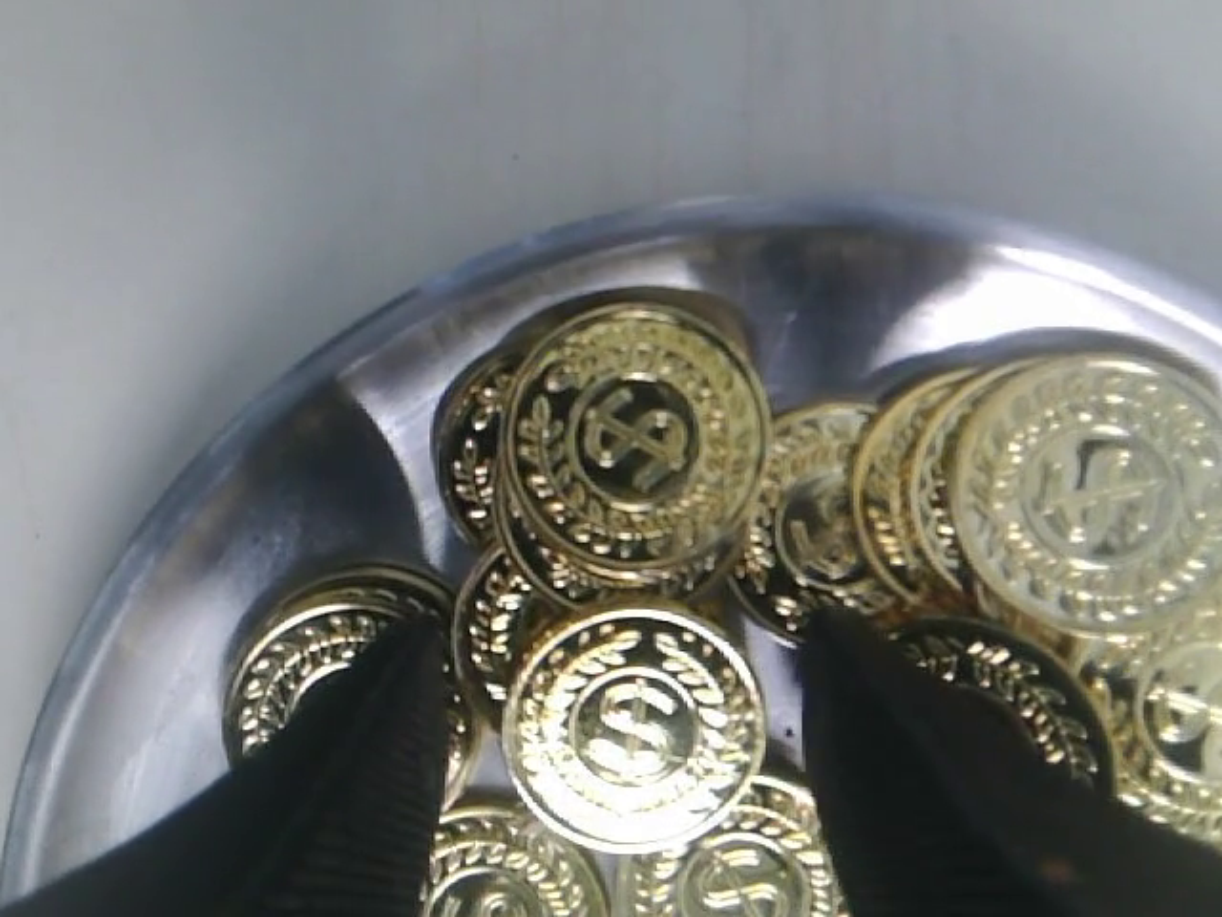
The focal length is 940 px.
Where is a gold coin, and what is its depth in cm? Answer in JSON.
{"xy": [634, 734], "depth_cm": 12.0}
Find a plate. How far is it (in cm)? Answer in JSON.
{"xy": [863, 295], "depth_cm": 12.0}
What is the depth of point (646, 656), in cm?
11.9
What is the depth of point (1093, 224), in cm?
12.6
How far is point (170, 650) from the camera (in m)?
0.129
